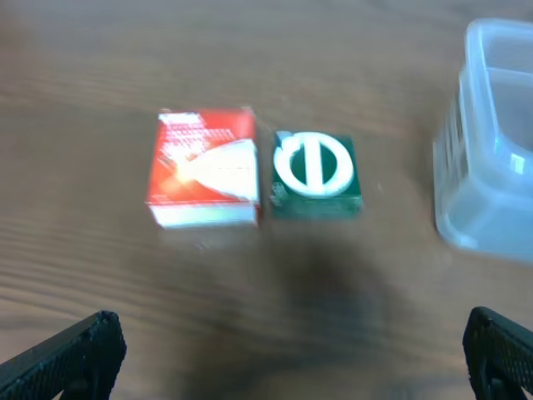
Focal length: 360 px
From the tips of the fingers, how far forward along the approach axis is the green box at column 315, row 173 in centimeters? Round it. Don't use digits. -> Seventeen centimetres
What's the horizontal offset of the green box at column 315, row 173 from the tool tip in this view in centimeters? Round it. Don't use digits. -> Two centimetres right
